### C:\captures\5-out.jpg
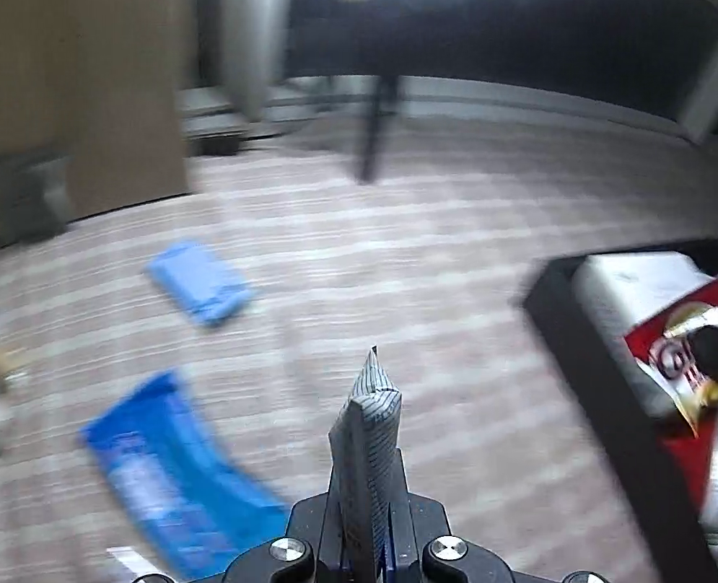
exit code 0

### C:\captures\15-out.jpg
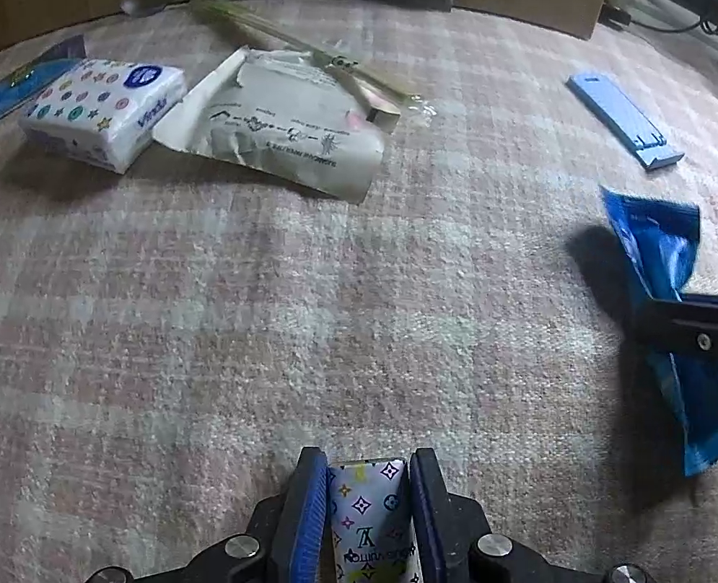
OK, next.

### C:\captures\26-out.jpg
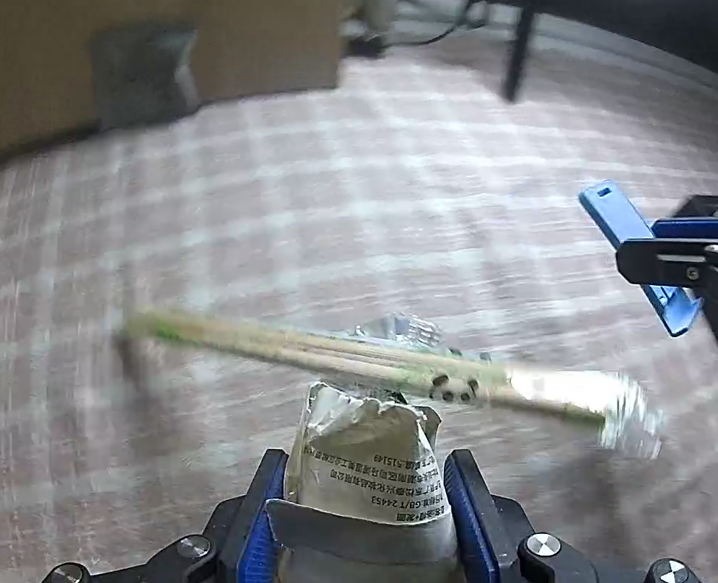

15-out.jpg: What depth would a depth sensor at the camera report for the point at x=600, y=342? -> Approximately 0.143 metres.
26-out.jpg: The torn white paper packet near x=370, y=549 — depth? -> Approximately 0.081 metres.
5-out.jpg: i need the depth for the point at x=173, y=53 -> Approximately 0.268 metres.
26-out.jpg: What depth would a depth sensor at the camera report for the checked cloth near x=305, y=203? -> Approximately 0.249 metres.
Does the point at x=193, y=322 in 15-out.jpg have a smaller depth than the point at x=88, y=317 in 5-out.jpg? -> Yes.
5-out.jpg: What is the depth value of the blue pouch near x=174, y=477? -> Approximately 0.204 metres.
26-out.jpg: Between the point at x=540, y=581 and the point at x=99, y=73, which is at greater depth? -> The point at x=99, y=73.
